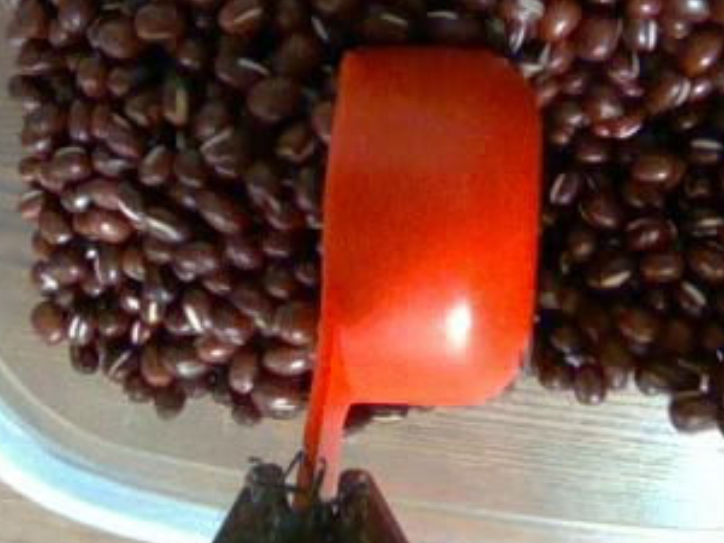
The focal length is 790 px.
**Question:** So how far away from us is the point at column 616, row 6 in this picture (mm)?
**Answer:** 121 mm

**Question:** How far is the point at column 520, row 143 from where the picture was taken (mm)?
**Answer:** 113 mm

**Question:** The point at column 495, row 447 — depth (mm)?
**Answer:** 195 mm

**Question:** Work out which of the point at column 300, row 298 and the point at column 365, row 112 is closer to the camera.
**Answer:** The point at column 365, row 112

